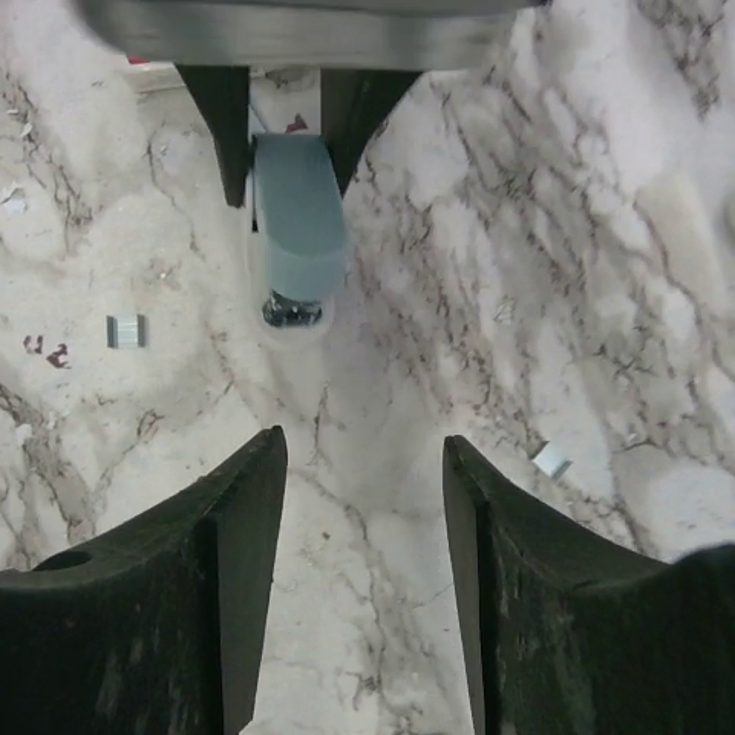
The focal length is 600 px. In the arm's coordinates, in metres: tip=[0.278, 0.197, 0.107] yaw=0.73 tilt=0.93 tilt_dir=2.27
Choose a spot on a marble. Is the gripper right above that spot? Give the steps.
Marble: at (552, 287)
Where the gripper would land: (361, 434)
Gap right in the picture ≈ 0.079 m
Gap up in the picture ≈ 0.060 m
Picture right, in the arm's axes = (cos(yaw), sin(yaw)) = (cos(0.73), sin(0.73)) = (0.745, 0.667)
Picture up, in the arm's axes = (-sin(yaw), cos(yaw)) = (-0.667, 0.745)
Move = gap right × picture right + gap up × picture up = 0.079 × (0.745, 0.667) + 0.060 × (-0.667, 0.745) = (0.019, 0.097) m
New position = tip + move = (0.278, 0.197) + (0.019, 0.097) = (0.297, 0.294) m
Distance to move = √(0.019² + 0.097²) = 0.099 m
Lined up (within 0.02 m)? 0.099 ≥ 0.02, so no
